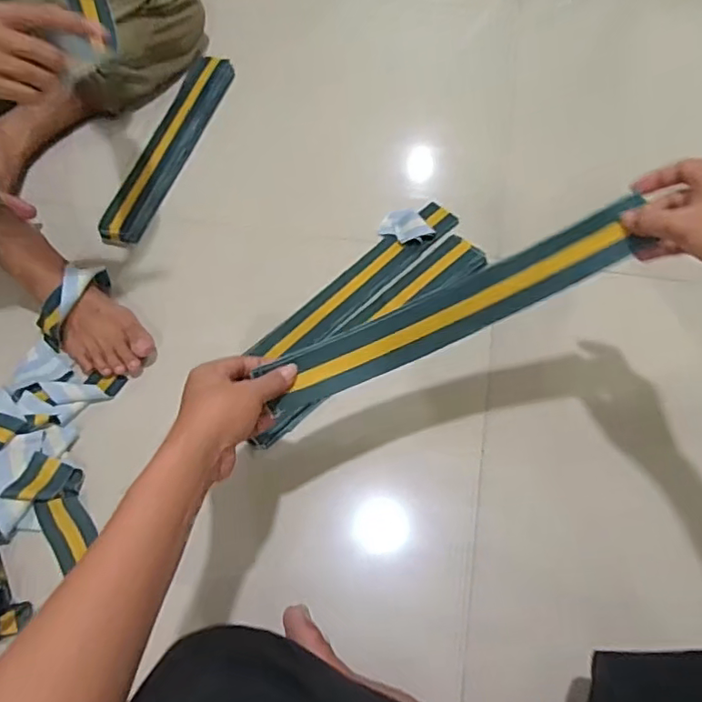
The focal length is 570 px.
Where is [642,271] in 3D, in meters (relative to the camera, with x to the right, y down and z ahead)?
(0.388, -0.106, 0.762)

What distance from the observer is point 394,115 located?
1.066 meters

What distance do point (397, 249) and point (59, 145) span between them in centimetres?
59.4

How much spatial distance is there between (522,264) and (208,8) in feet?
4.770

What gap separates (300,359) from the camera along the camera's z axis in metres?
0.561

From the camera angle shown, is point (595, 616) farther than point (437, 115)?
No

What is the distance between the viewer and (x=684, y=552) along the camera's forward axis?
1.993 feet

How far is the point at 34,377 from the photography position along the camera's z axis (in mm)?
708

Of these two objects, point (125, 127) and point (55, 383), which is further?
point (125, 127)

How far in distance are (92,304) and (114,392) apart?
11.5cm

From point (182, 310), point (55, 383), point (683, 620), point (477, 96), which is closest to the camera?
point (683, 620)

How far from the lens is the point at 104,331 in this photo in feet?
2.367

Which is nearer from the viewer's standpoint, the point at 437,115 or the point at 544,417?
the point at 544,417

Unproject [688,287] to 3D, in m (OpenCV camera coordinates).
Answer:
(0.429, -0.080, 0.725)

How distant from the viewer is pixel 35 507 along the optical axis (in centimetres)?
63.9

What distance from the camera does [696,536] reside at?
62.4cm

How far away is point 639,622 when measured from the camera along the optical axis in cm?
59.0

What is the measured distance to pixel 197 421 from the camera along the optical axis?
0.433m

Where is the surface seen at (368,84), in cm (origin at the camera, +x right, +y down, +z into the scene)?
(3.5, -52.8, 113.2)

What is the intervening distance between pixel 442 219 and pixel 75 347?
1.730 feet

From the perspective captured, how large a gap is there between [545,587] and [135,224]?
72.2 cm

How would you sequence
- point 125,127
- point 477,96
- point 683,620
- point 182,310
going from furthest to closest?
point 477,96, point 125,127, point 182,310, point 683,620

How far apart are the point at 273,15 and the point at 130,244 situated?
122.2 cm
